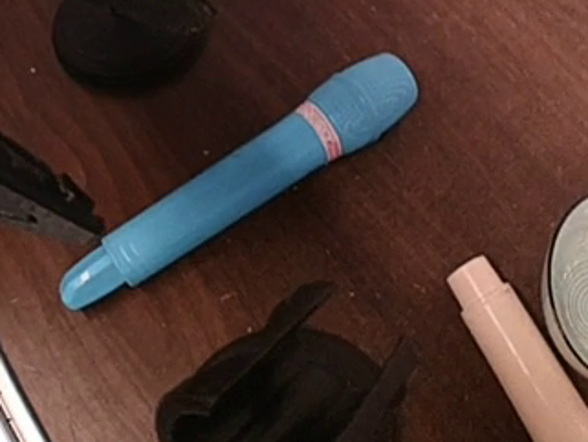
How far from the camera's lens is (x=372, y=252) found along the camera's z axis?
35.1cm

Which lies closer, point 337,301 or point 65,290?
point 65,290

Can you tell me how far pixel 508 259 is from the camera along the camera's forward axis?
0.35 meters

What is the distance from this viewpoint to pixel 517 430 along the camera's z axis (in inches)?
12.33

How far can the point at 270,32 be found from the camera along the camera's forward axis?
411mm

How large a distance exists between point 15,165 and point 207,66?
292 mm

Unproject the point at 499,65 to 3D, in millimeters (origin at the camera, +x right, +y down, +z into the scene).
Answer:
(143, -104, 404)

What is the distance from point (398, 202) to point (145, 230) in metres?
0.15

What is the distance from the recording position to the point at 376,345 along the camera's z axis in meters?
0.33

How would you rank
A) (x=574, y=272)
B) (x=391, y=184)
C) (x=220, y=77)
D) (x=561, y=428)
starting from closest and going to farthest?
(x=561, y=428)
(x=574, y=272)
(x=391, y=184)
(x=220, y=77)

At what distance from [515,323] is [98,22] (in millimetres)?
321

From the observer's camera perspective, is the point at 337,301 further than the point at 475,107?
No

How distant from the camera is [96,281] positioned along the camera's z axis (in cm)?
31.9

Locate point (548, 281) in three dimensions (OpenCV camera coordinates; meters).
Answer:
(0.125, 0.032, 0.288)

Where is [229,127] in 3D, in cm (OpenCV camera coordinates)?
(-4.0, -5.8, 38.1)

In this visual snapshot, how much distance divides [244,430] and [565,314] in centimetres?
17.3

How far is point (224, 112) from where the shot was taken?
385 millimetres

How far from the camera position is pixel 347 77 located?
0.35m

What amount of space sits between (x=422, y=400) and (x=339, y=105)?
168mm

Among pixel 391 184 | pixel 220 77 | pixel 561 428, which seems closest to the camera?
pixel 561 428

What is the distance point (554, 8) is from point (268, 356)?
1.079 feet

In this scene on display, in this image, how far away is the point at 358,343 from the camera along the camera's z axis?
331 millimetres
